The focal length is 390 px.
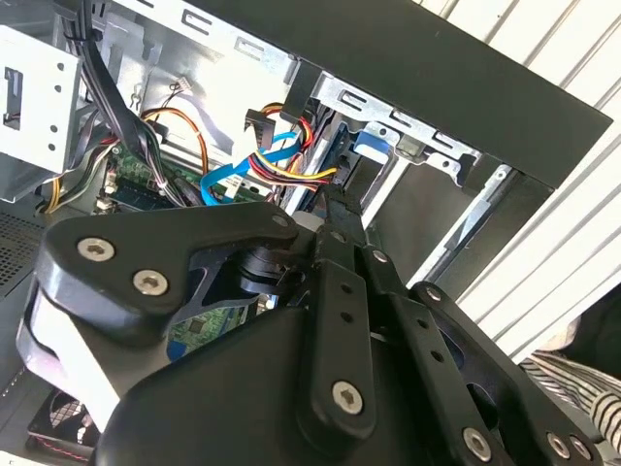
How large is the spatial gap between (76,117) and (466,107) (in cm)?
24.2

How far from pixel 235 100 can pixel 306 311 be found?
11.03 inches

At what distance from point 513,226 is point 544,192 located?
0.021m

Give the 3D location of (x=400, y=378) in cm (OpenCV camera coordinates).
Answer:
(2.0, 3.2, 8.3)

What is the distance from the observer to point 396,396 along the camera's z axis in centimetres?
7.7

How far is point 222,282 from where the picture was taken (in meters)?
0.105

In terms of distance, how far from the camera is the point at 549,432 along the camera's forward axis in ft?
0.264

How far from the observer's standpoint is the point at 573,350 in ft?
2.375

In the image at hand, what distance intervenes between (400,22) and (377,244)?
0.717ft

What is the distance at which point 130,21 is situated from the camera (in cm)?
24.6

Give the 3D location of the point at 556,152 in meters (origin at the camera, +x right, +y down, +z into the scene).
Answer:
(0.109, -0.034, 0.167)

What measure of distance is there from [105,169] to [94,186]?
0.087ft

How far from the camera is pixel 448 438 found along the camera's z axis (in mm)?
64

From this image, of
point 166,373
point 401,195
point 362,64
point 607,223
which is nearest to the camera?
point 166,373

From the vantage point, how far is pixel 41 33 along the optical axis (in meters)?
0.173

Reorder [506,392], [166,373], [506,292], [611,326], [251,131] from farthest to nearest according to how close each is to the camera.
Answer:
[611,326]
[506,292]
[251,131]
[506,392]
[166,373]

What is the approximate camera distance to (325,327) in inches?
2.96

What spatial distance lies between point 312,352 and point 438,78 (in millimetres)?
128

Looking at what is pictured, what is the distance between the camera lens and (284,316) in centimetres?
8.4

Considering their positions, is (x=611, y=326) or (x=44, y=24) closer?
(x=44, y=24)

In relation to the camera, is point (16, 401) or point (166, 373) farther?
point (16, 401)

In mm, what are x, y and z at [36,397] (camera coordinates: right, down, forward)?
(-250, 152, 349)
